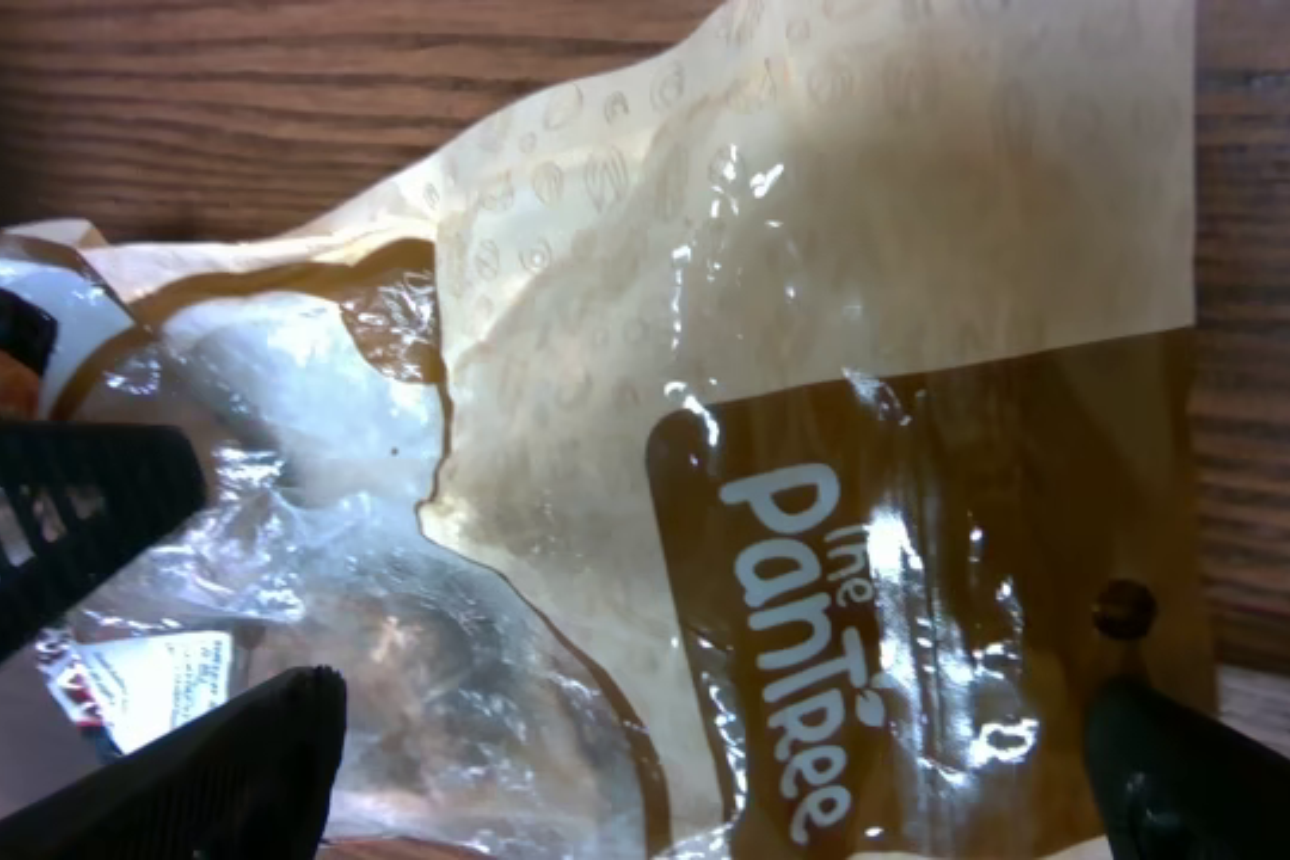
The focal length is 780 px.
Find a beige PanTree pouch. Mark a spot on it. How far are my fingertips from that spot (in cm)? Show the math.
Where the fingertips would meet: pixel (717, 711), depth ≈ 9.5 cm
Beige PanTree pouch: pixel (803, 390), depth ≈ 9.1 cm
Forward = object depth - fingertip depth = 9.1 - 9.5 = -0.4 cm
Right of the fingertips ≈ 1.0 cm
Down from the fingertips ≈ -3.9 cm
Total distance = sqrt(forward^2 + right^2 + down^2) = sqrt((-0.4)^2 + 1.0^2 + (-3.9)^2) = 4.0 cm
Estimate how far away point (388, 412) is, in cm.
12.7
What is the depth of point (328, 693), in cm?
9.3
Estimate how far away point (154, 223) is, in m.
0.152
